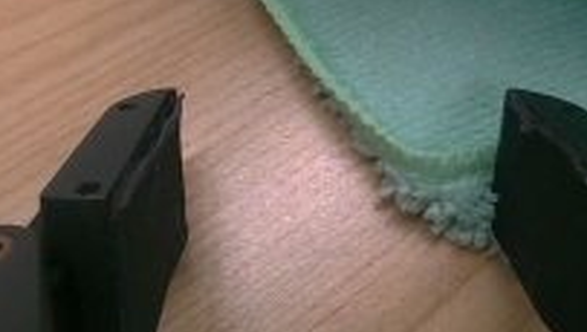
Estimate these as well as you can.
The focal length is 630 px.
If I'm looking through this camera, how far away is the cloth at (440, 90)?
Approximately 10.3 cm.

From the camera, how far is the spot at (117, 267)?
That's 7.2 cm.

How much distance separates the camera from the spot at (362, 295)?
I'd say 10.6 cm.

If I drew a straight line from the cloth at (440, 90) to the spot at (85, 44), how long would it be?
Close to 6.9 cm.

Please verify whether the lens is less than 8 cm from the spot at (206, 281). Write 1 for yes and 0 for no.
0

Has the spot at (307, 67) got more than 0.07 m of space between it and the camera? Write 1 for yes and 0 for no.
1

